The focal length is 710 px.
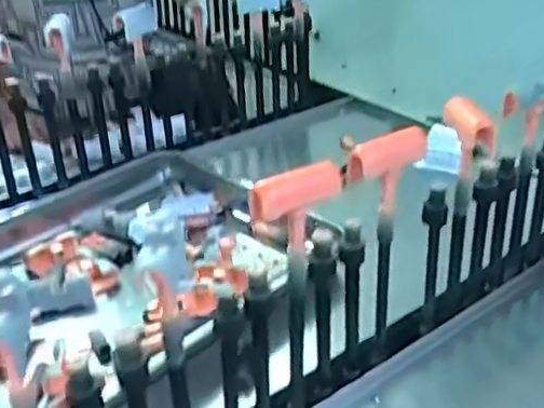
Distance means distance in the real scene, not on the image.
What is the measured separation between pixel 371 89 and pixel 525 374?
0.93 m

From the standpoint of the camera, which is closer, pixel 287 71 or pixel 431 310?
pixel 431 310

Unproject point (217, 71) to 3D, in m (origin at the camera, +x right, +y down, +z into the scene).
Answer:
(-0.094, -0.229, 1.239)

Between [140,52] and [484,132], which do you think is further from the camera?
[140,52]

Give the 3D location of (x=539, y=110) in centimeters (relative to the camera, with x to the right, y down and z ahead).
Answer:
(29.0, -10.1, 76.7)

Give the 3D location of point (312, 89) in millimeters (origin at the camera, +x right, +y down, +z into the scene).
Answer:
(78, -222, 1377)

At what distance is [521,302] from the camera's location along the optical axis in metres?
0.89

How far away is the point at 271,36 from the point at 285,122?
18.2cm

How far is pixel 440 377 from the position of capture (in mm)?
777

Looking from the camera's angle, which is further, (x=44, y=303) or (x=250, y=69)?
(x=250, y=69)

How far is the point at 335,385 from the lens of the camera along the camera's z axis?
0.72 m

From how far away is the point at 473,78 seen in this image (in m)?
1.31

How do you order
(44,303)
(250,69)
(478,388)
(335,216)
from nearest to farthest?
(335,216) < (478,388) < (44,303) < (250,69)

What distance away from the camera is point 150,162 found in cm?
107.7

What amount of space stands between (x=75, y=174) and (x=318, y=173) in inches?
25.74

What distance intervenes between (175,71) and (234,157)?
0.21 m

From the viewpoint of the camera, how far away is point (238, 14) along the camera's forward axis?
1233 mm

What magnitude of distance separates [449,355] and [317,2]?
1167 mm

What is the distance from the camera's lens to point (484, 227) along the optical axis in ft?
2.56

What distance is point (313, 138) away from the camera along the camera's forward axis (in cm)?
142.9

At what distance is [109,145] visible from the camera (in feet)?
3.77

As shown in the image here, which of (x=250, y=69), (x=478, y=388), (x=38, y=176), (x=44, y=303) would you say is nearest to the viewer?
(x=478, y=388)

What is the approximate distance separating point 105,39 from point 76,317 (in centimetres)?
64.8
